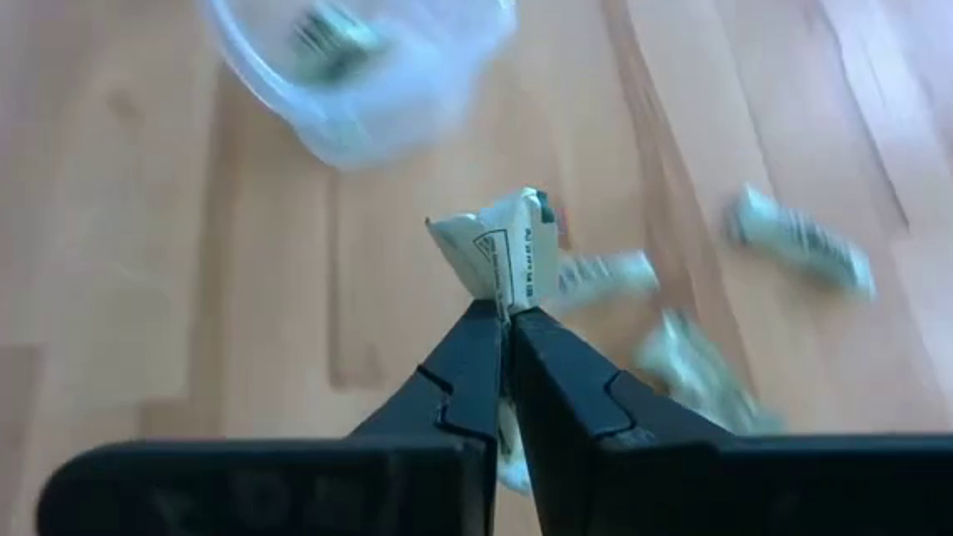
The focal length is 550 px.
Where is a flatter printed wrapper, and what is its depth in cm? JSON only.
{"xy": [498, 240], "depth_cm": 10.2}
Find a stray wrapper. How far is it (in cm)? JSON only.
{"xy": [771, 226], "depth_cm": 20.4}
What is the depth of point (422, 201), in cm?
20.1
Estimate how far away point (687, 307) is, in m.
0.198
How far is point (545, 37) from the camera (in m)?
0.235
